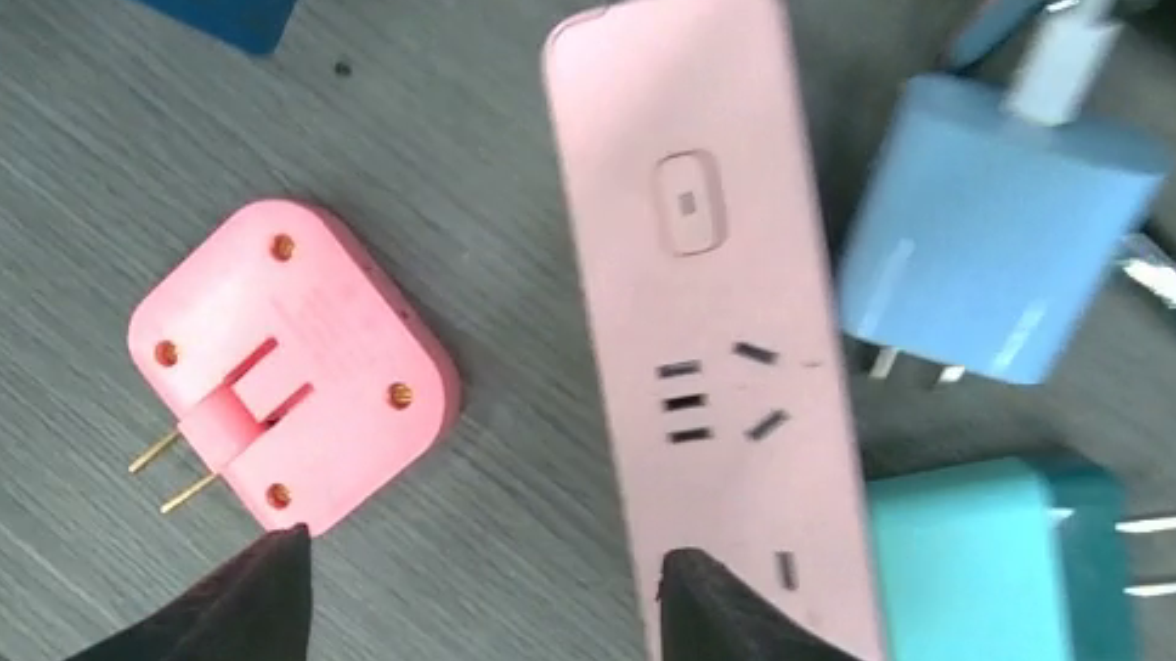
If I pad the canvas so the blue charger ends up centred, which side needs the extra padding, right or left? right
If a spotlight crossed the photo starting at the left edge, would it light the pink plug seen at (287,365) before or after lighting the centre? before
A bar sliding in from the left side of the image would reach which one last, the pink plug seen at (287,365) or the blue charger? the blue charger
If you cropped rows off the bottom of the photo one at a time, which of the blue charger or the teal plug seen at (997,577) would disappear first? the teal plug
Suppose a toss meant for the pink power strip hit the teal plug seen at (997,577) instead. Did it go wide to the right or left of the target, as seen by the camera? right
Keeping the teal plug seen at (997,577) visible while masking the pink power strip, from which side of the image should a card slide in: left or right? left
